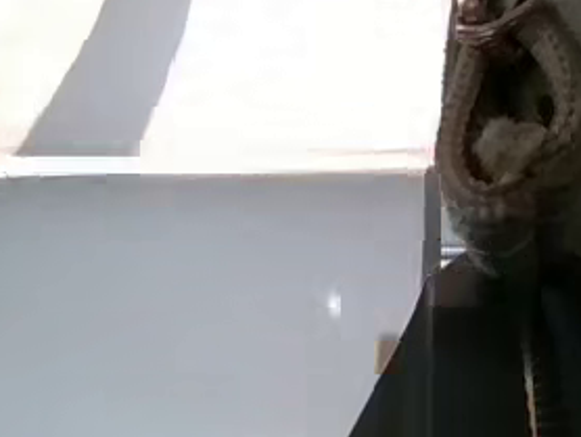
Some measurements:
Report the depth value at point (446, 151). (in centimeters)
8.0 centimeters.
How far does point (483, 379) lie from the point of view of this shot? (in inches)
2.7 inches.
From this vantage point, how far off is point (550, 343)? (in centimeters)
7.2 centimeters.
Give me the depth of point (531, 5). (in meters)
0.081 meters.
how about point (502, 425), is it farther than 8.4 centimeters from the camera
Nope.
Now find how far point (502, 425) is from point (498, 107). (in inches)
1.3 inches.
